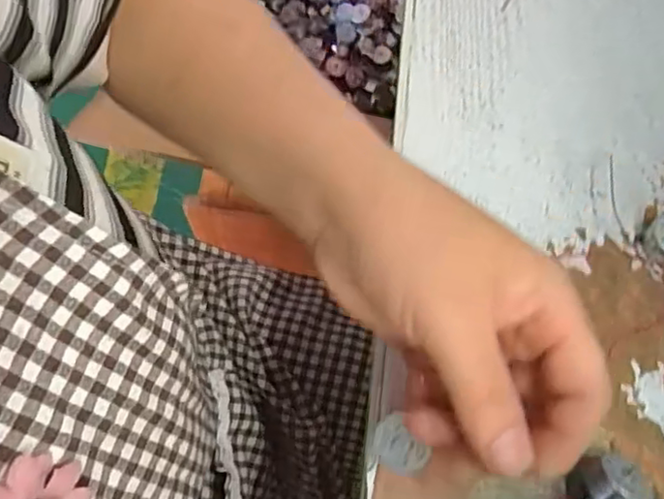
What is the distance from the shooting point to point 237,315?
43.9 cm

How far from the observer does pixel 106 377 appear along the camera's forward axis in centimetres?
21.2

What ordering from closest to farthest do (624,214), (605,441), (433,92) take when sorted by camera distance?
(605,441)
(624,214)
(433,92)

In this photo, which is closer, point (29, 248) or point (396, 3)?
point (29, 248)

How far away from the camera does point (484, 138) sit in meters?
0.32

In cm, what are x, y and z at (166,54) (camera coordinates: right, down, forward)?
(-7.1, -8.4, 27.3)

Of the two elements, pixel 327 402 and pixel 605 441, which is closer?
pixel 605 441

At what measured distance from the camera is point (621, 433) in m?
0.26

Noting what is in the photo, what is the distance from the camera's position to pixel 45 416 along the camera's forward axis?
0.636 feet

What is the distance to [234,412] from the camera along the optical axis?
383 millimetres

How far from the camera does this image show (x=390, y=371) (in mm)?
278

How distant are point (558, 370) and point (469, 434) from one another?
0.125 ft

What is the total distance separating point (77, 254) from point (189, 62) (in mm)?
107

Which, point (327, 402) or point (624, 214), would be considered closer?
point (624, 214)

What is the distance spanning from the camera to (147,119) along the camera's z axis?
32.3 centimetres

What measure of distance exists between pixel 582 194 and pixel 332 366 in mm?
213

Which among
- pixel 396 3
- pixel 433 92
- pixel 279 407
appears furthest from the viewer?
pixel 396 3

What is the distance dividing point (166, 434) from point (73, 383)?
0.160 ft

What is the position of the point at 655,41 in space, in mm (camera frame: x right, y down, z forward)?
(183, -118, 344)

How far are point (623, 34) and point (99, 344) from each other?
0.32 metres

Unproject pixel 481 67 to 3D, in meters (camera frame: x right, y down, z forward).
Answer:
(0.082, -0.100, 0.338)

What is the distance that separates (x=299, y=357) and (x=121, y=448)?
0.23 metres

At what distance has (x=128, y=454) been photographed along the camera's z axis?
224 mm
